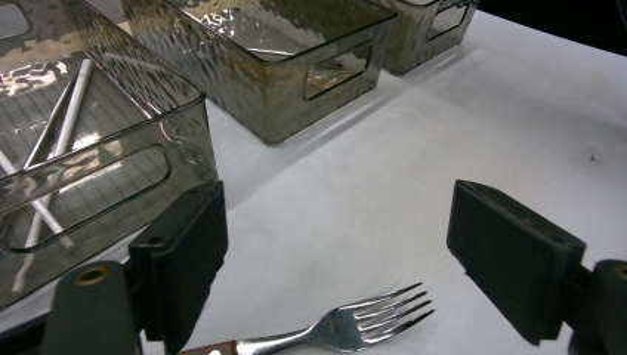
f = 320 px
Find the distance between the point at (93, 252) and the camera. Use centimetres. Maybe 19 cm.
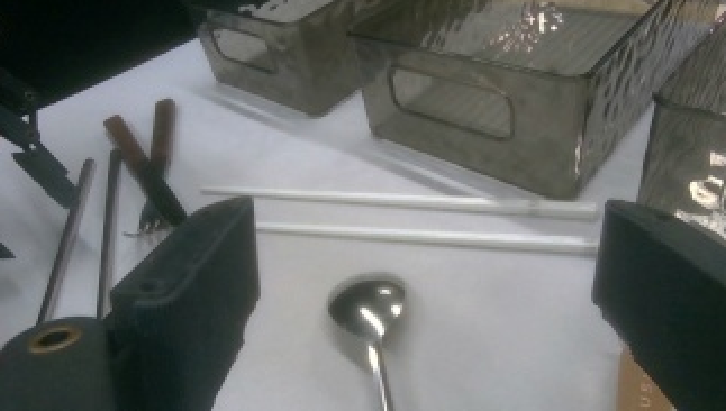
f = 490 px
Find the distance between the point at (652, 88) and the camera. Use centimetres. Maybe 30 cm.
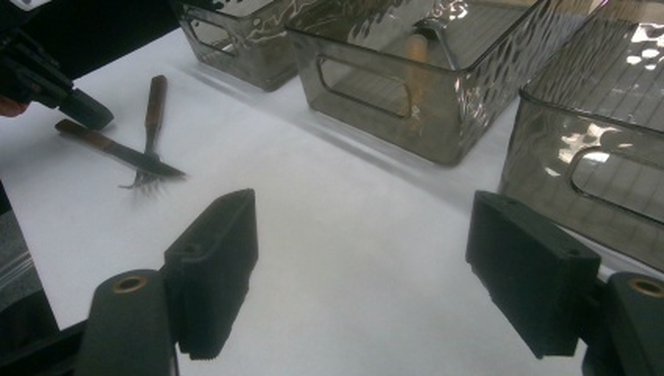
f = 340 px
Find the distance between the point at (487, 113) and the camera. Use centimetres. Maybe 24 cm.
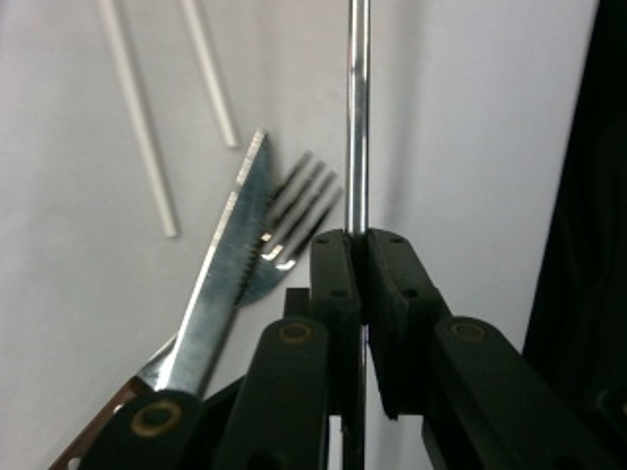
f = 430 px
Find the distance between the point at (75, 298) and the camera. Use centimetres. Maybe 17 cm.
